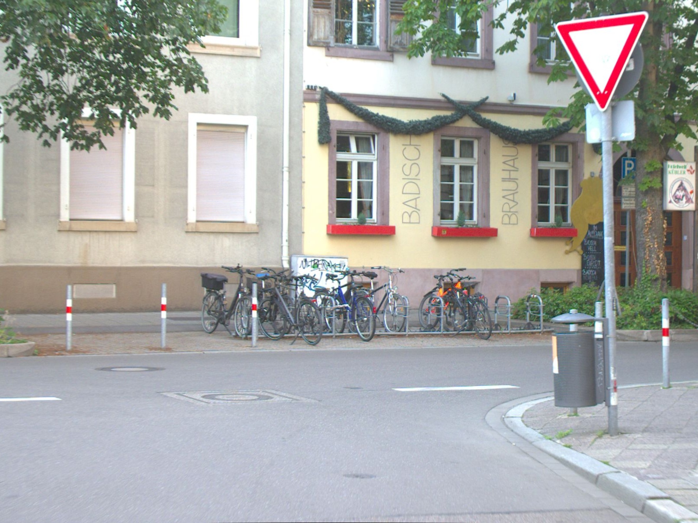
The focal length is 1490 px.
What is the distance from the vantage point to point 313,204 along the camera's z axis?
29.9 m

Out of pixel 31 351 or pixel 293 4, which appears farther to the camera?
pixel 293 4

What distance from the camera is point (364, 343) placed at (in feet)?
79.0

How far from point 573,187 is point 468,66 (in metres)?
3.76

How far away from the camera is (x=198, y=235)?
94.5ft

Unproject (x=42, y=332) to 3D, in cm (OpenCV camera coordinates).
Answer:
(-511, 117, 2488)

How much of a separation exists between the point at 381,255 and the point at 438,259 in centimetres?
136

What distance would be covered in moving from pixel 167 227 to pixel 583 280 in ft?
31.8

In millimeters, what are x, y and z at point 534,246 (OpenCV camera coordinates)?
(3997, -331, 32258)

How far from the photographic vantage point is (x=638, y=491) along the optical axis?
9.47 meters

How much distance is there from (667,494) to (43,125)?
1648 centimetres

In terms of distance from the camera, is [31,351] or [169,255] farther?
[169,255]

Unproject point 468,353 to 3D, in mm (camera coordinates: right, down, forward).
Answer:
(1777, 1361, 22205)

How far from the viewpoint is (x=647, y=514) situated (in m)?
8.97

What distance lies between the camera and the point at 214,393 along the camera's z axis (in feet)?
50.9

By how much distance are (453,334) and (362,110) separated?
625cm

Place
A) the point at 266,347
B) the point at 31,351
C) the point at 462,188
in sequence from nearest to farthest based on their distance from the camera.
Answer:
the point at 31,351 < the point at 266,347 < the point at 462,188

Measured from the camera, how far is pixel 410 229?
30964mm

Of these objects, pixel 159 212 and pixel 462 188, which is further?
pixel 462 188

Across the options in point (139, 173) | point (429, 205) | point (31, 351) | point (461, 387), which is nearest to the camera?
point (461, 387)

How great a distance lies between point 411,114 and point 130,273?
6.89 meters

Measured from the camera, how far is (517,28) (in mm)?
32074

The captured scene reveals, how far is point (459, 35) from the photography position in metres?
27.0
